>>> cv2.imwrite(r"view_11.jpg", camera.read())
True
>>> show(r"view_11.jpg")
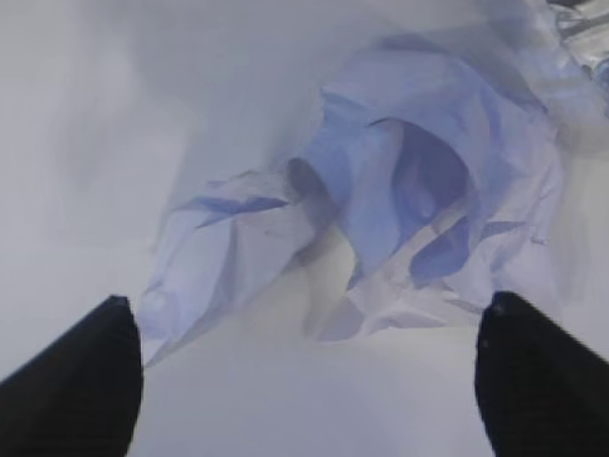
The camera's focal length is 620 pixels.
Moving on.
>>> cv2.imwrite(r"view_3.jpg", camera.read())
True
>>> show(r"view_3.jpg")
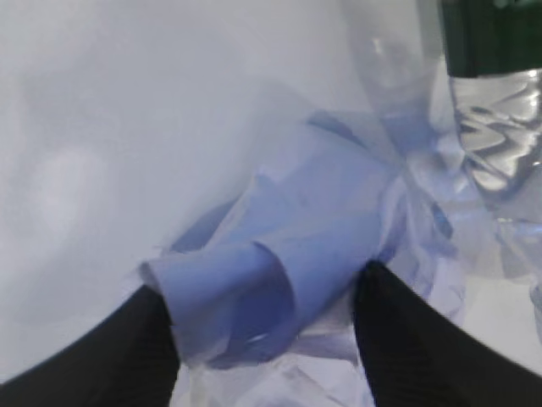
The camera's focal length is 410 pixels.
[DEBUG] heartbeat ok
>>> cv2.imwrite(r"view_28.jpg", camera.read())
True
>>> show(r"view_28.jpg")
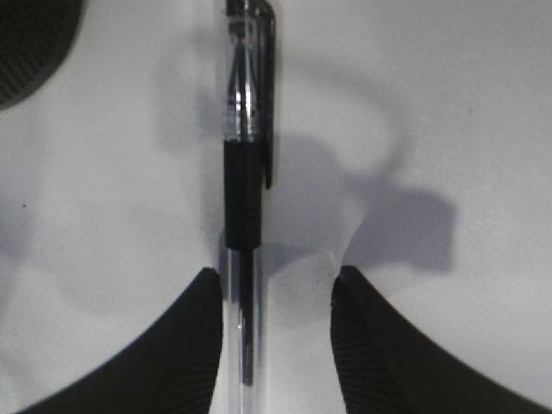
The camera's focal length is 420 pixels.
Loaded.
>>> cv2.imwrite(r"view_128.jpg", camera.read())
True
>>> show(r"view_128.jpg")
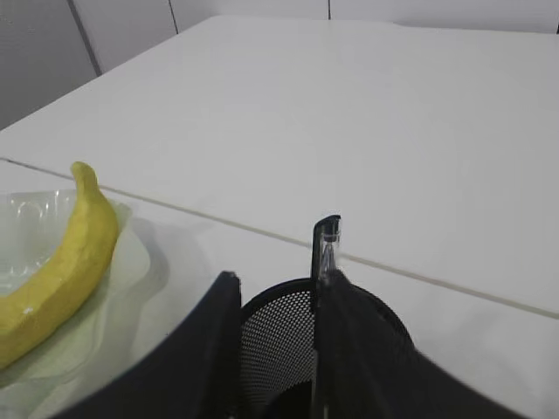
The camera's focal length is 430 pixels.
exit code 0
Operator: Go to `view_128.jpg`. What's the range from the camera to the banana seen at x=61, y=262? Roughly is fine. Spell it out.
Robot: thirty-three centimetres
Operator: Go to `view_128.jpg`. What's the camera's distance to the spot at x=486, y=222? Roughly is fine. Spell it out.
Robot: thirty-seven centimetres
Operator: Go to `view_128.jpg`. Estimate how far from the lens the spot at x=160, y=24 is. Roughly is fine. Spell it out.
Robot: one hundred fourteen centimetres
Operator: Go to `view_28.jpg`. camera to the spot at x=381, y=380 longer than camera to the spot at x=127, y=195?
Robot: no
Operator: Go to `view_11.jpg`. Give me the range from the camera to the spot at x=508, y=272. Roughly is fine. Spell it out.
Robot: twenty-two centimetres
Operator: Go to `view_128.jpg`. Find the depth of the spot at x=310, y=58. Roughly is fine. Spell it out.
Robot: seventy-three centimetres
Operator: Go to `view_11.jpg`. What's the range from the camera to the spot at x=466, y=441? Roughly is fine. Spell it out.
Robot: twenty-seven centimetres
